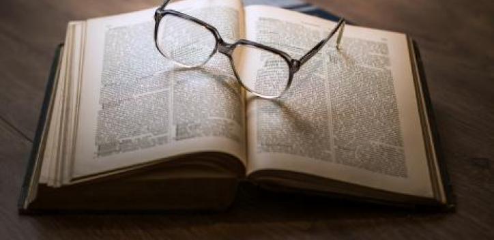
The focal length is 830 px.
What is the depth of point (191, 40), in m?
0.781
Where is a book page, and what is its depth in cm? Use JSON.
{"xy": [339, 107], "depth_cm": 74.4}
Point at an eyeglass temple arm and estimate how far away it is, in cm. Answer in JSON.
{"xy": [325, 41], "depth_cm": 76.4}
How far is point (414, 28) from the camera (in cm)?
88.2
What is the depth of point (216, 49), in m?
0.754
